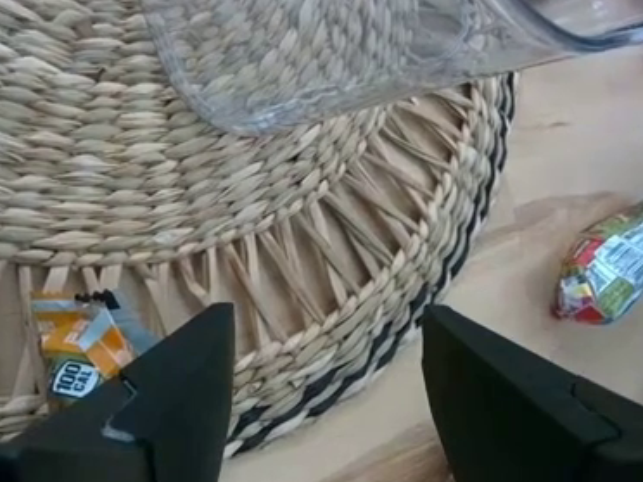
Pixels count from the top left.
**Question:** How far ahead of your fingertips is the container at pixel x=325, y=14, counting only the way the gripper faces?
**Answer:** 0.109 m.

